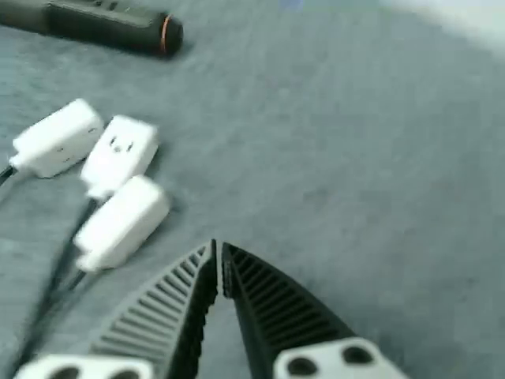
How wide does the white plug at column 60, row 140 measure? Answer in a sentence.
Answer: The real width of the white plug at column 60, row 140 is roughly 3.2 cm.
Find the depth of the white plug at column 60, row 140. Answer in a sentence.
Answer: From where the picture was taken, the white plug at column 60, row 140 is about 21.2 cm away.
